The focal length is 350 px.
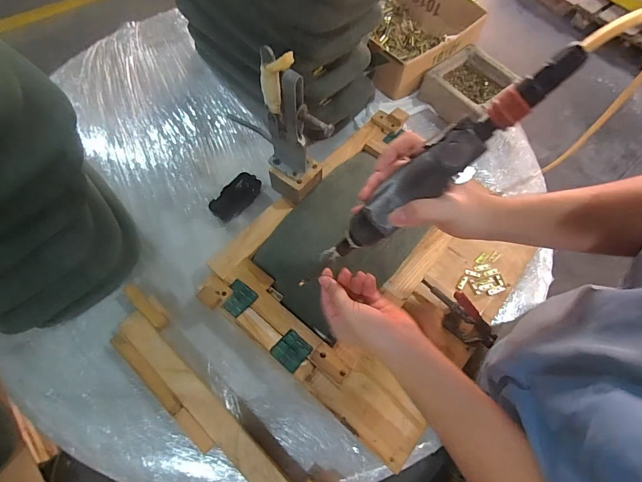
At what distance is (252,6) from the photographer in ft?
1.829

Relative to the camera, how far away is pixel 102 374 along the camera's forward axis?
1.808 feet

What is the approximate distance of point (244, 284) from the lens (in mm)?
566

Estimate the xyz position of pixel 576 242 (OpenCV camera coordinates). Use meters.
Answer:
(0.265, 0.002, 0.364)

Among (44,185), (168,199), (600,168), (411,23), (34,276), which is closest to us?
(44,185)

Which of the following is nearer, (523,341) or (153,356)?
(523,341)

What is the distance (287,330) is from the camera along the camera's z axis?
0.537m

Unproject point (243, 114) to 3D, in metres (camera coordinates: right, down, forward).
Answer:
(-0.175, -0.288, 0.797)

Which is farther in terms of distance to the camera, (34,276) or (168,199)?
(168,199)

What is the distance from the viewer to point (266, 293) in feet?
1.844

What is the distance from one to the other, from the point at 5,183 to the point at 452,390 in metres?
0.517

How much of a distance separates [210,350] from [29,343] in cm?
28.9

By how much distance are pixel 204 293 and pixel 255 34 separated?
0.446 meters

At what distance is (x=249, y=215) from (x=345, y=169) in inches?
8.13

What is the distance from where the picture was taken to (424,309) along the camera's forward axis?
1.988ft

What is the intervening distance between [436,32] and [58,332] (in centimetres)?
106.7

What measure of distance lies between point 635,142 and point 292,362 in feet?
7.480

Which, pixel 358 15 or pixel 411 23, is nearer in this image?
pixel 358 15

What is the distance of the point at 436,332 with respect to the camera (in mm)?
593

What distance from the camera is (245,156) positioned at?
75.2cm

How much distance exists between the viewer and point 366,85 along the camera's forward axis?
2.523 ft

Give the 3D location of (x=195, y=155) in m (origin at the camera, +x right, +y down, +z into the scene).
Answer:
(-0.265, -0.181, 0.742)

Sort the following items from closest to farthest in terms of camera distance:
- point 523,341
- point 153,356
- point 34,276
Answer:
1. point 523,341
2. point 34,276
3. point 153,356
